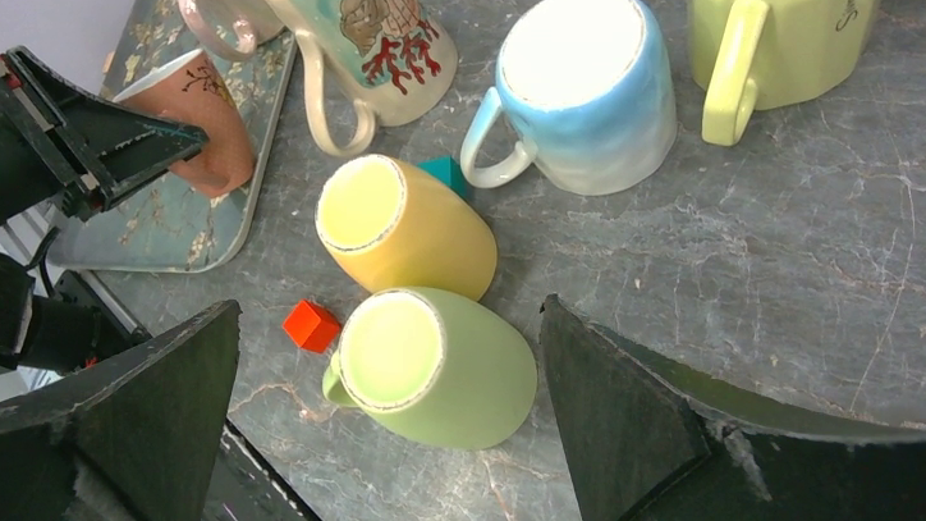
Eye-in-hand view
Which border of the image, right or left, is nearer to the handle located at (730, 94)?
Right.
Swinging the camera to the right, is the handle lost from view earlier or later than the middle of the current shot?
Later.
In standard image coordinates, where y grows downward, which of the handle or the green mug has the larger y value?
The green mug.
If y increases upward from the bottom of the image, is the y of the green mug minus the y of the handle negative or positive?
Negative.
